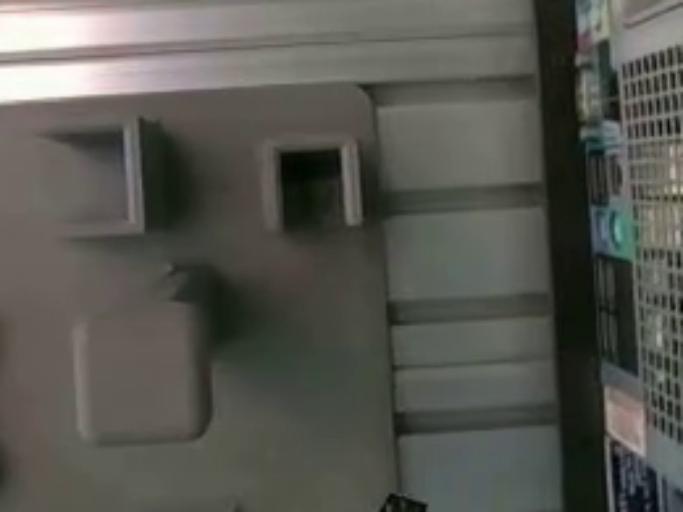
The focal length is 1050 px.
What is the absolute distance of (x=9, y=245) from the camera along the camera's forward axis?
1.199 ft

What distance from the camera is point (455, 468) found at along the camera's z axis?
388mm

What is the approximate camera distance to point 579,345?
0.368 m

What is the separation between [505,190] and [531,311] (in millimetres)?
45

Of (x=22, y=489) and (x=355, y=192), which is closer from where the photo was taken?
(x=355, y=192)

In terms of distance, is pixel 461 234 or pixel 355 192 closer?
pixel 355 192

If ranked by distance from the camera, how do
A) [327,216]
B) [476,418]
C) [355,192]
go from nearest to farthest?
[355,192] < [327,216] < [476,418]

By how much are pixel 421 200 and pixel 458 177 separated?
0.052 feet

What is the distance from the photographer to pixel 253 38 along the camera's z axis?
1.221ft

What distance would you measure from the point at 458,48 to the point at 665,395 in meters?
0.143

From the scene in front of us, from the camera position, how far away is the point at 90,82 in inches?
14.55

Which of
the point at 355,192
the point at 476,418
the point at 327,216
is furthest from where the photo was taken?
the point at 476,418

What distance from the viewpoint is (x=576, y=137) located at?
1.187 ft

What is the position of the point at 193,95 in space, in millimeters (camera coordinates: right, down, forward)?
(-53, -57, 367)

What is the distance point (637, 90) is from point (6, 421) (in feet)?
0.787

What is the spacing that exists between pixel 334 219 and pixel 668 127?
121mm

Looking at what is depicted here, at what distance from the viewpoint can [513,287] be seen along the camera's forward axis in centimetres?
38.4

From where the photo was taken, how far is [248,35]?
0.372 metres

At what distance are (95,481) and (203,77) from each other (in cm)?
14.9

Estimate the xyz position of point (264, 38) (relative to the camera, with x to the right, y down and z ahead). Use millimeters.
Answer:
(-28, -79, 372)

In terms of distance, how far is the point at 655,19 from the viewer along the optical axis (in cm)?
28.8

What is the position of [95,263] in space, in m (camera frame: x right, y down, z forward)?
(-0.087, 0.002, 0.367)
